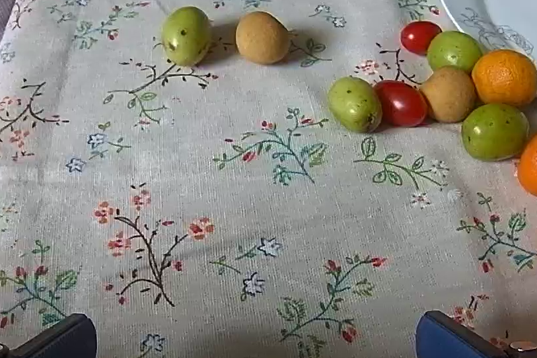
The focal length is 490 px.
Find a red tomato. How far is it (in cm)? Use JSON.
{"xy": [405, 107], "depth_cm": 22.9}
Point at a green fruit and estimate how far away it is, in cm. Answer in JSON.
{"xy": [496, 128], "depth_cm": 21.2}
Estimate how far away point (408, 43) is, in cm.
26.1
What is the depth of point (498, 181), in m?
0.223
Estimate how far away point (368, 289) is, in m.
0.196
